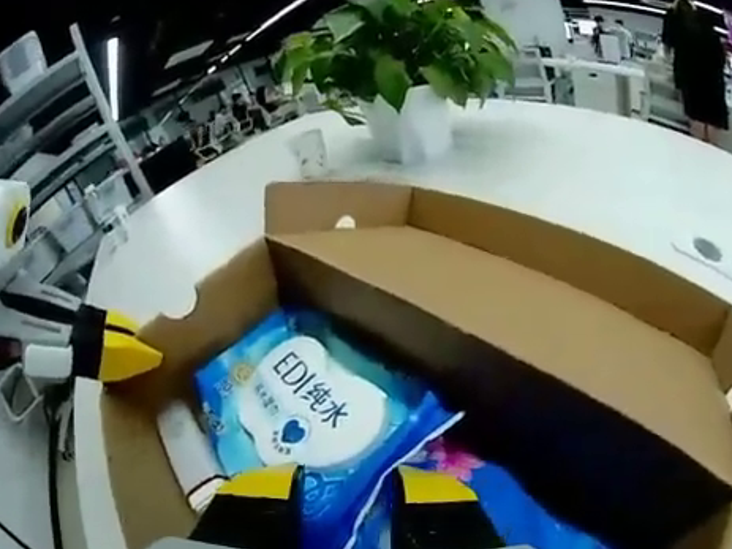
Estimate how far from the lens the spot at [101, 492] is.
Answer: Approximately 17.2 centimetres.
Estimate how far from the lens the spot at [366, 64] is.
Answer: Approximately 40.5 centimetres.
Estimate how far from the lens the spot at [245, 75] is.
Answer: Approximately 504.8 centimetres.
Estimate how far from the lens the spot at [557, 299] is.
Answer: Approximately 17.5 centimetres.
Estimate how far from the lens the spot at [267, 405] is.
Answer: Approximately 18.1 centimetres.
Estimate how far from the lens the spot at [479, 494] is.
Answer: Approximately 10.8 centimetres.
